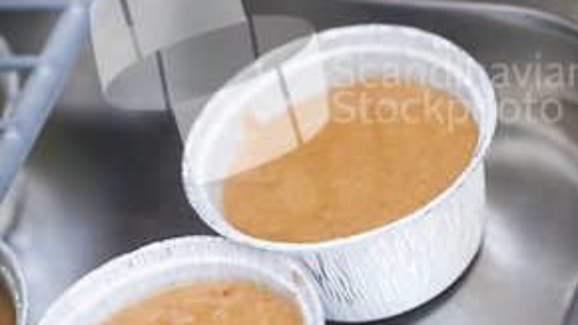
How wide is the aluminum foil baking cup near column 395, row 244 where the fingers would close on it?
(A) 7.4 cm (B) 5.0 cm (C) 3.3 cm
A

